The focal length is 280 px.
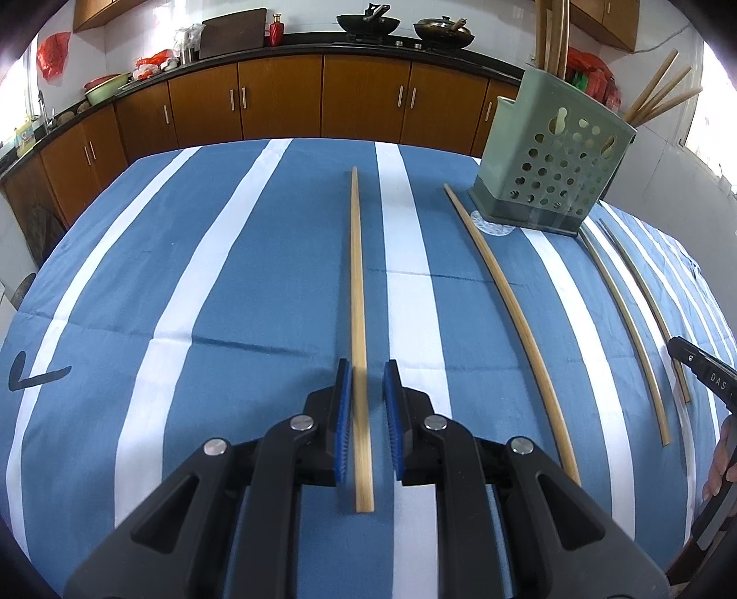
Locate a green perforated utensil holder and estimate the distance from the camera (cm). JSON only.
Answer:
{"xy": [555, 173], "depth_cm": 18.4}

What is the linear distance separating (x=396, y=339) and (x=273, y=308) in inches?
2.64

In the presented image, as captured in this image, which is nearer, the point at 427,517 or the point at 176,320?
the point at 427,517

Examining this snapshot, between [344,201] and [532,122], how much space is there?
16.2cm

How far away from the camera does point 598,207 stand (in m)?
0.320

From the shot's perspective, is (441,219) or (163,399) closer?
(163,399)

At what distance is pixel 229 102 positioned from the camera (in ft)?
3.054

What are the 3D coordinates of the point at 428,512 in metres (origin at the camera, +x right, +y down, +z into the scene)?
(0.025, 0.087, 0.091)

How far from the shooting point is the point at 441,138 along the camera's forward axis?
1.176 meters

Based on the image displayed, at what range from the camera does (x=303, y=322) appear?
143 mm

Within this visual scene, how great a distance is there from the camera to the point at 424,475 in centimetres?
6.6

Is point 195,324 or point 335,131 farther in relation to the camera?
point 335,131

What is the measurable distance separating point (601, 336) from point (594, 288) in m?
0.054

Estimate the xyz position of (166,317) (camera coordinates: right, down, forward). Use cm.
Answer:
(-11.7, 0.9, 13.3)

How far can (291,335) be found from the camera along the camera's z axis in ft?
0.451

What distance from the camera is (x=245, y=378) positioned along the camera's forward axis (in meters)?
0.120

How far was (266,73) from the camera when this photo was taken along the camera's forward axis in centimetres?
85.5

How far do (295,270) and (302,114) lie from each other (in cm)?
122.3
